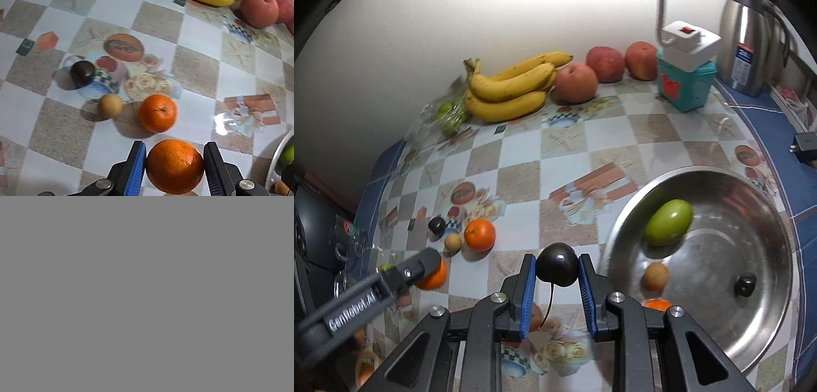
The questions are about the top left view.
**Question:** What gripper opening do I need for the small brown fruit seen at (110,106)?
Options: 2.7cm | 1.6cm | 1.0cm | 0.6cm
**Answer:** 2.7cm

